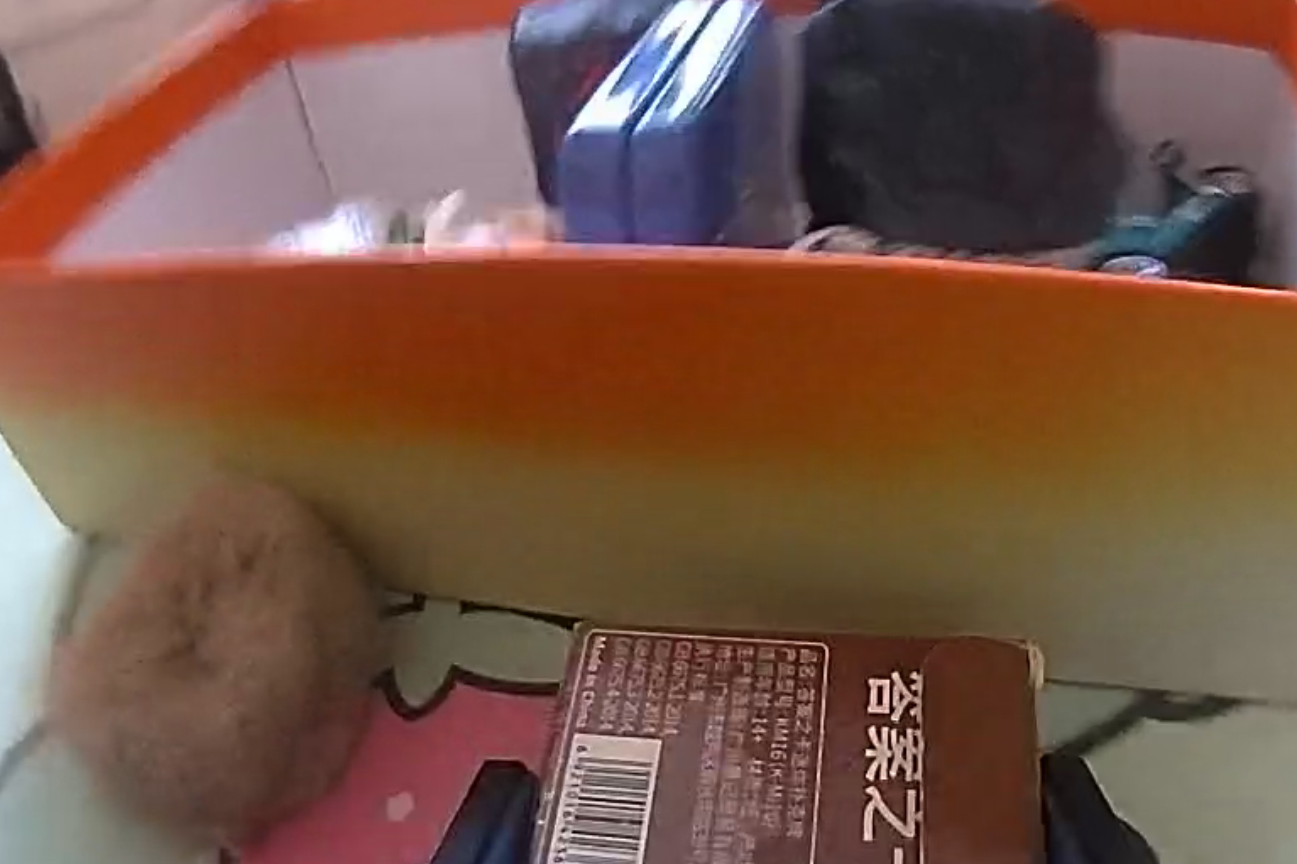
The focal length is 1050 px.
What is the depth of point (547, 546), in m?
0.156
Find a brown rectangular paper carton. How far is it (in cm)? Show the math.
Location: (782, 817)
Endpoints: (539, 812), (1044, 825)
Apparent size = sqrt((1044 - 539)^2 + (825 - 812)^2) = 505 px
True size: about 5.3 cm
Depth = focal length * true size / apparent size = 1050 * 5.3 / 505 = 11.0 cm
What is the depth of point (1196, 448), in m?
0.113
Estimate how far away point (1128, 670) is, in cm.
15.1
